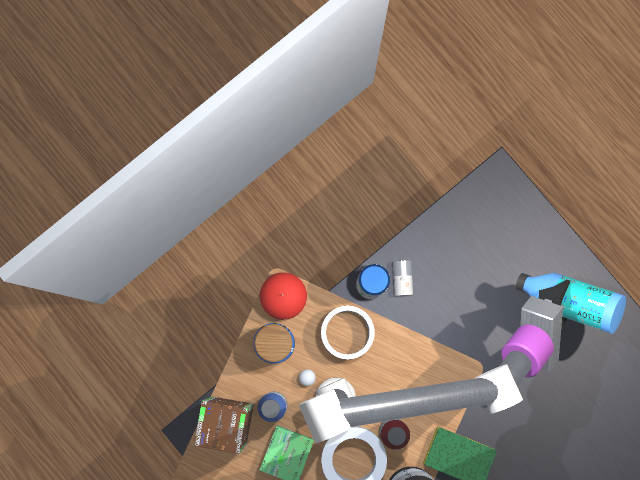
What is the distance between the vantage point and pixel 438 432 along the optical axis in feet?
6.67

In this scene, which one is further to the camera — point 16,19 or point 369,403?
point 16,19

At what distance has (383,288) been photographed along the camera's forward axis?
6.435ft

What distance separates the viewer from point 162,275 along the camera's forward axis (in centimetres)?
271.1

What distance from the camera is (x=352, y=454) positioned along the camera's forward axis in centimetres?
206.6

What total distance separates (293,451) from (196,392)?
0.69 m

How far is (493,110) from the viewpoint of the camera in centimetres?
275.0

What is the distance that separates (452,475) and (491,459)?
0.07 m

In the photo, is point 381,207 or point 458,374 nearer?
point 458,374

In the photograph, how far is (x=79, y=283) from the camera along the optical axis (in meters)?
2.30

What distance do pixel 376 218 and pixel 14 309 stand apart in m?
0.86

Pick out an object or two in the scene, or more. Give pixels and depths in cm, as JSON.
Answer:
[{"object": "jar", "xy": [274, 343], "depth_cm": 198.1}, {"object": "bottle", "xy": [394, 434], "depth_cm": 195.9}]

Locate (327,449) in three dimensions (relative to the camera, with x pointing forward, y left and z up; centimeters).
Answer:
(202.0, -1.3, -36.2)

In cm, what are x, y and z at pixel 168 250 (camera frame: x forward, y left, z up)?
(271.6, 35.2, -2.4)

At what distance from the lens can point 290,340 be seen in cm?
198.2

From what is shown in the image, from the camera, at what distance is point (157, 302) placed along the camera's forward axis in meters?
2.71

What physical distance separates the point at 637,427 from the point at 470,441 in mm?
304

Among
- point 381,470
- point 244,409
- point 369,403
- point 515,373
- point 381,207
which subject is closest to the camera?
point 369,403
